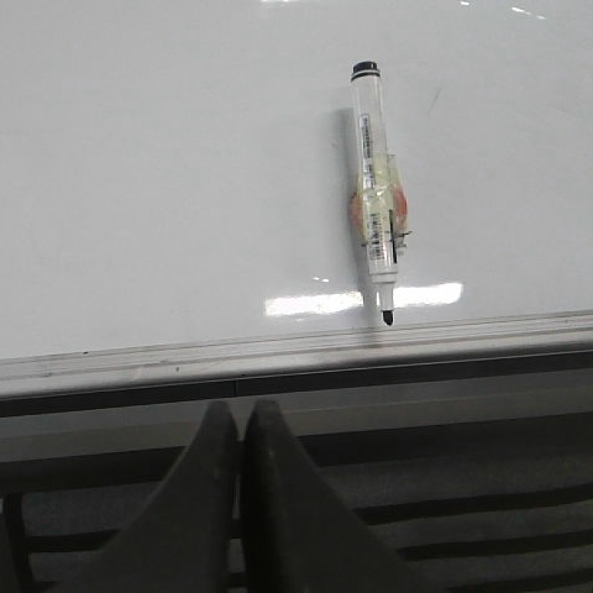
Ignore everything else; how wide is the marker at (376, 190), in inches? 0.7 inches
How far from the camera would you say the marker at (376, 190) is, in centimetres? 30.8 centimetres
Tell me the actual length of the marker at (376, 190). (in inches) 5.3 inches
